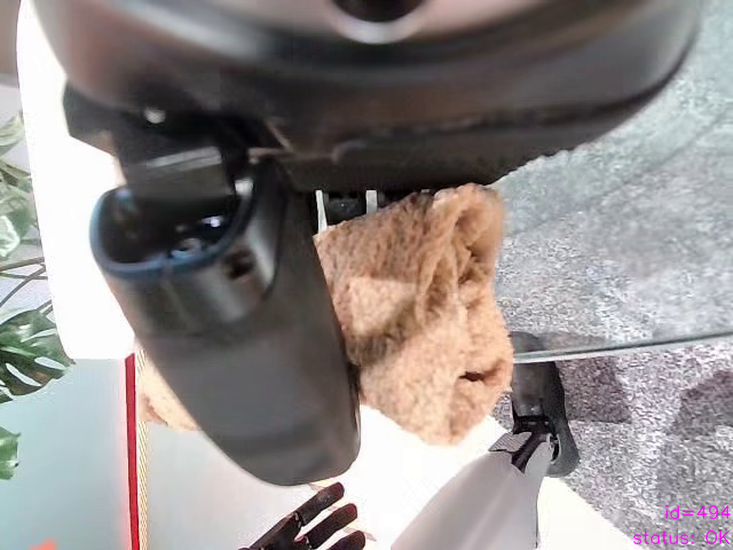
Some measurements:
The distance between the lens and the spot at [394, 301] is 8.4 cm.
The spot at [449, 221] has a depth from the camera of 7.6 cm.
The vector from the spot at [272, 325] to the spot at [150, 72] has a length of 4.2 cm.
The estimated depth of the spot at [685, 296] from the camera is 41.5 cm.
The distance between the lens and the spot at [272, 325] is 6.4 cm.
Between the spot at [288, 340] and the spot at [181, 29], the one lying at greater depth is the spot at [288, 340].
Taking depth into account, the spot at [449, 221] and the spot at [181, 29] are 5.5 cm apart.
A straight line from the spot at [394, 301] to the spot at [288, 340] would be 2.8 cm long.
